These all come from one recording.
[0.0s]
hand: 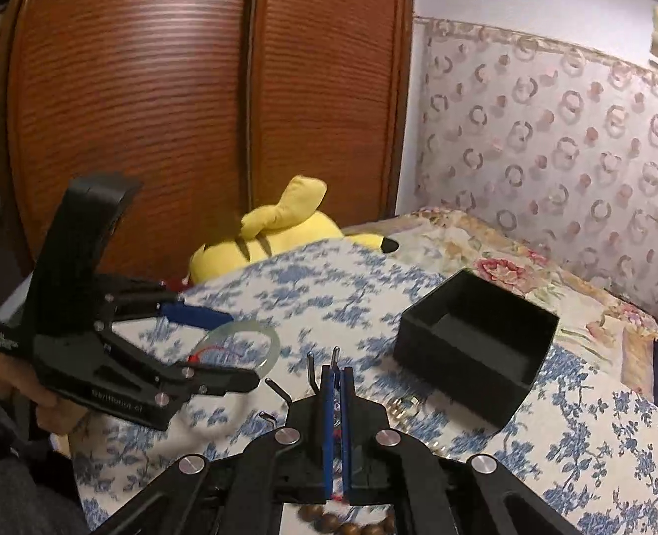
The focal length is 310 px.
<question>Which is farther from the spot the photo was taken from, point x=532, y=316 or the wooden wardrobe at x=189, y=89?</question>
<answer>the wooden wardrobe at x=189, y=89</answer>
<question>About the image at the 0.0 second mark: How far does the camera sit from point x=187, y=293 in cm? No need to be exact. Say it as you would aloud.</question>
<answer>thirty-eight centimetres</answer>
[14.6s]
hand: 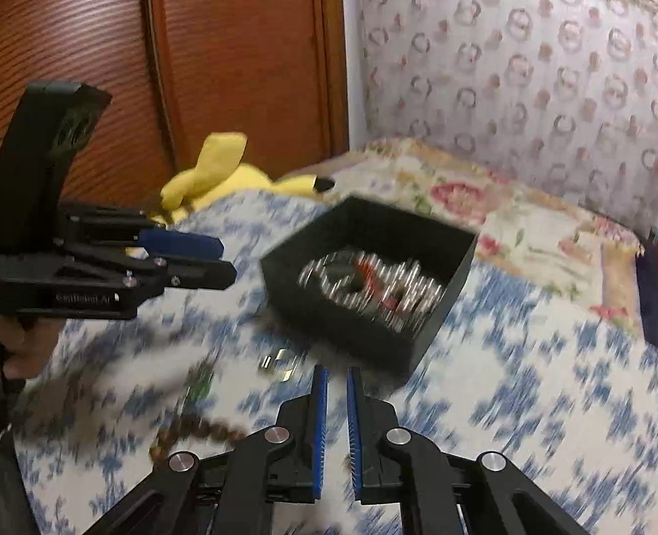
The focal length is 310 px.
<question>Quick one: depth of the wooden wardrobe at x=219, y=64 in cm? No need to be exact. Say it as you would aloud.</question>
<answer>seventy-seven centimetres</answer>
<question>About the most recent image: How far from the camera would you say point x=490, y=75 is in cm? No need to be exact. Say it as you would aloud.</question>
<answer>one hundred forty-one centimetres</answer>
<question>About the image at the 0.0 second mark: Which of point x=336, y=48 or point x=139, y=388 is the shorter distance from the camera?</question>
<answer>point x=139, y=388</answer>
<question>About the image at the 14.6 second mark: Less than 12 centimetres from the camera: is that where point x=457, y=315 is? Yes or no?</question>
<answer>no</answer>
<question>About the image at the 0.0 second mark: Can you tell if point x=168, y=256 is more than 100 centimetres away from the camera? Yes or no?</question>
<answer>no</answer>
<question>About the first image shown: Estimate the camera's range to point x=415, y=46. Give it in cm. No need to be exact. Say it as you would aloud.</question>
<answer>one hundred seventy-nine centimetres</answer>
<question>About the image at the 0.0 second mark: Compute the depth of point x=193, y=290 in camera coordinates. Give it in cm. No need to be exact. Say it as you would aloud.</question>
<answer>thirty-eight centimetres</answer>
